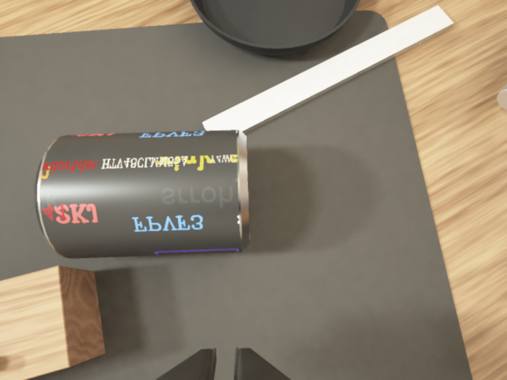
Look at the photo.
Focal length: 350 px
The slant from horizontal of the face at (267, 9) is 0 degrees.
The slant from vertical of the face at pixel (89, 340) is 0 degrees.
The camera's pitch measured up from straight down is 17 degrees.
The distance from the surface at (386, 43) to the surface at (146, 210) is 0.23 meters.
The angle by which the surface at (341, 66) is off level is 0 degrees.
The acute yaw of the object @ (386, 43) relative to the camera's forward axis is 60 degrees.
